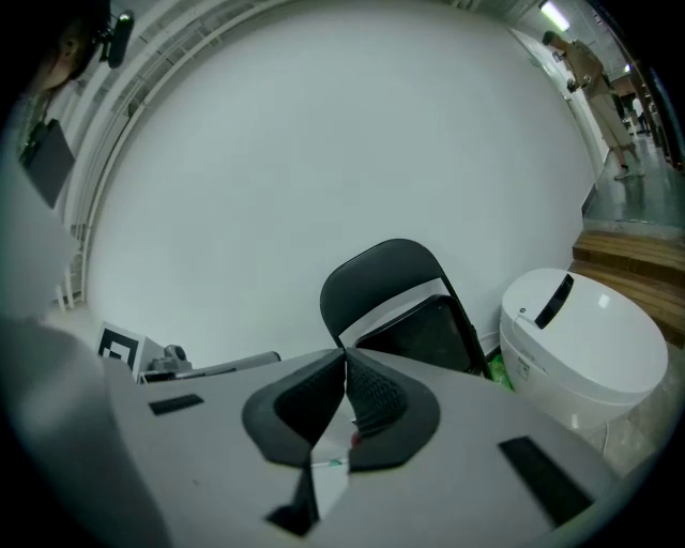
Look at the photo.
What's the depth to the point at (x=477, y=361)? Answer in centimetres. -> 46.4 centimetres from the camera.
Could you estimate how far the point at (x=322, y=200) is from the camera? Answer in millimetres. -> Its depth is about 550 millimetres.
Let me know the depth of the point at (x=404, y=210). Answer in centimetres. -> Around 55.1 centimetres.
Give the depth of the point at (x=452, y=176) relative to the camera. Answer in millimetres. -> Looks like 523 millimetres.
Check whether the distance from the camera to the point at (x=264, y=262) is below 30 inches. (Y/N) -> Y
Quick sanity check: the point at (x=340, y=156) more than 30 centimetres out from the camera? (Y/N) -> Y
